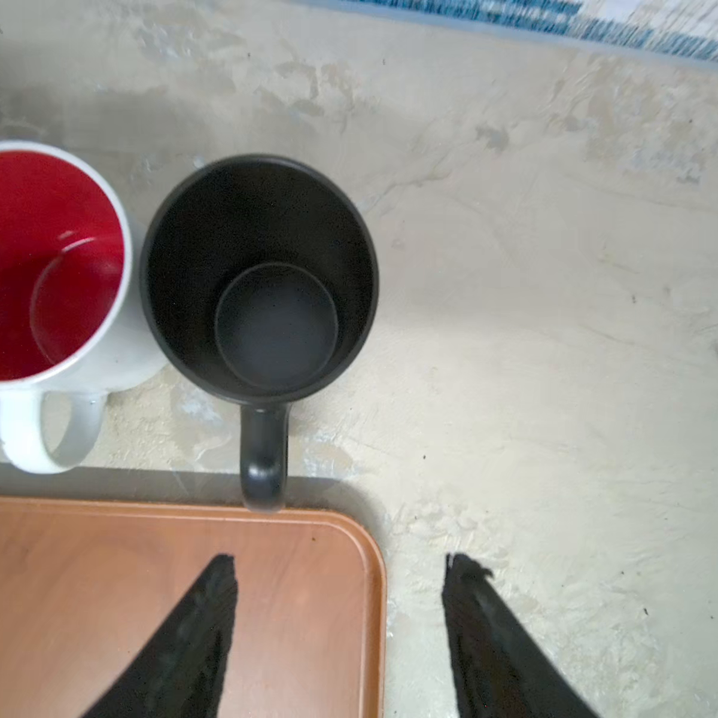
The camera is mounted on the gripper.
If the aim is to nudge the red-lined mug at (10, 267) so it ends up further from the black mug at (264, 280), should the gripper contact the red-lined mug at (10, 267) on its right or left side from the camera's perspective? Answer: right
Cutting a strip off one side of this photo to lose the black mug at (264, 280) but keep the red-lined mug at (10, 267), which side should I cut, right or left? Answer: right
